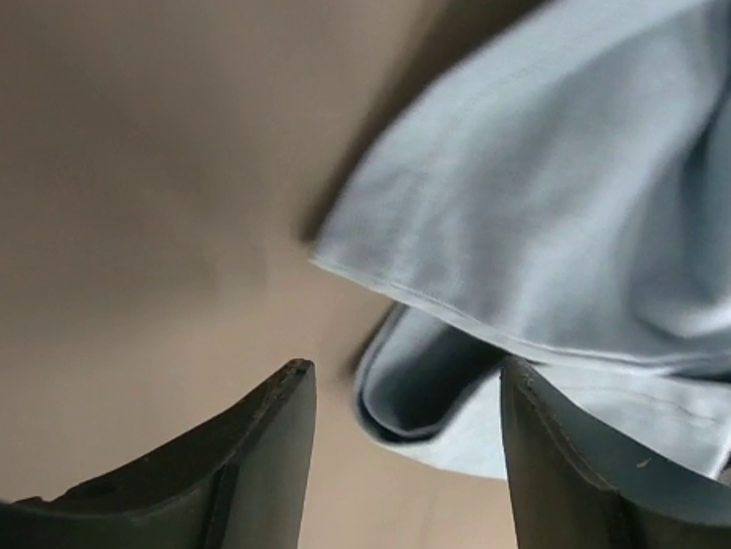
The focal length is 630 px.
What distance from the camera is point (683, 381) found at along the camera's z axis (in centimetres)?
17.8

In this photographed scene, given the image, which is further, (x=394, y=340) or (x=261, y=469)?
(x=394, y=340)

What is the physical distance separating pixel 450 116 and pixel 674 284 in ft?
0.284

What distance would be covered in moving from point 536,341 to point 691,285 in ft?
0.163

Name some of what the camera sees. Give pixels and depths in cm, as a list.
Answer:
- shirt (650, 196): 17.4 cm

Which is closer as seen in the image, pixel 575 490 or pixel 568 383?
pixel 575 490

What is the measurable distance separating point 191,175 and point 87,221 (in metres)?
0.023

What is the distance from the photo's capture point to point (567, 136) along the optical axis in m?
0.159

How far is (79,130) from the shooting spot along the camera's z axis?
11.8 centimetres

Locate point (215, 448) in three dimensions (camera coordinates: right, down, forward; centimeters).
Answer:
(-2.2, 2.5, 9.1)

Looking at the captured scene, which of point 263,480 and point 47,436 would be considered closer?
point 263,480

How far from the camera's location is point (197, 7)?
114mm

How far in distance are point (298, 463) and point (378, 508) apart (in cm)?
15.9

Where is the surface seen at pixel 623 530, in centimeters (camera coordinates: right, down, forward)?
(2.7, 2.6, 6.2)

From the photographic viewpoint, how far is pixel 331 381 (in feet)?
0.652

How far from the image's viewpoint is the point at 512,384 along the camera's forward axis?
13.0cm

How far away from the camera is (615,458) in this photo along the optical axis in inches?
3.34

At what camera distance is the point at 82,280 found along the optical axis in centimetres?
13.8
